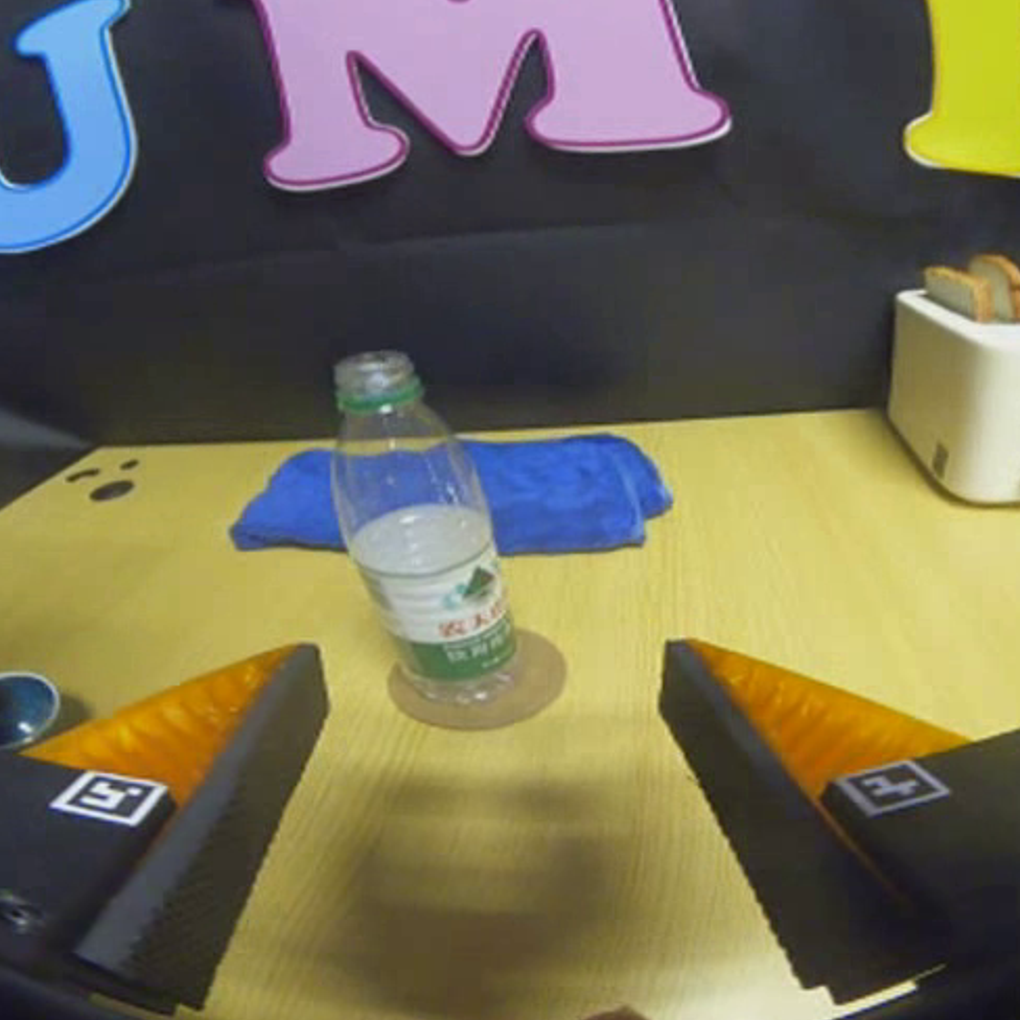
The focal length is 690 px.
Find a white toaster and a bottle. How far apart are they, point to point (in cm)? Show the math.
White toaster: pixel (995, 383), depth ≈ 38.1 cm
Bottle: pixel (410, 508), depth ≈ 27.6 cm
Offset across the image ≈ 41.3 cm
Depth offset = 38.1 - 27.6 = 10.5 cm
Distance = √(offset across the image² + depth offset²) = √(41.3² + 10.5²) = 42.6 cm
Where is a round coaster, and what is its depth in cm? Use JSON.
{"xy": [531, 690], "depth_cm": 35.4}
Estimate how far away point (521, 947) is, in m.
0.200
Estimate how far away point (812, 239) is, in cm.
53.2
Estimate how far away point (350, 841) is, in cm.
26.6
